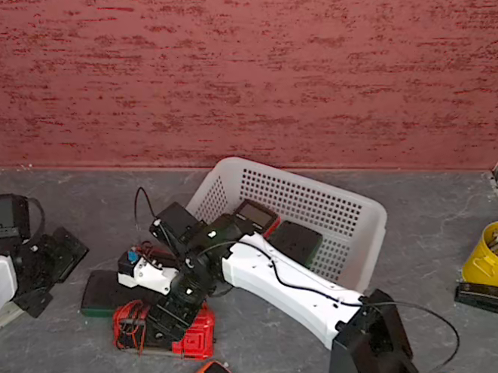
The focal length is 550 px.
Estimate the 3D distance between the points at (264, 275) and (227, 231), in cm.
8.3
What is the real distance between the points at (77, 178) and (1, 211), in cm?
48.6
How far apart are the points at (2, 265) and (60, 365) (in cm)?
36.7
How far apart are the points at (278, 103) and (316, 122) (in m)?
0.100
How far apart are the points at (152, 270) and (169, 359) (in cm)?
19.5
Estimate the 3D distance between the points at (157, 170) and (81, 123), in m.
0.196
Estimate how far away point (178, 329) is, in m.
0.834
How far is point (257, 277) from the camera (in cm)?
67.5
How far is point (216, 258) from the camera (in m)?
0.695
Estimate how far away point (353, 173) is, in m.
1.242
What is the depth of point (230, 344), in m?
0.967
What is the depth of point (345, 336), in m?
0.597
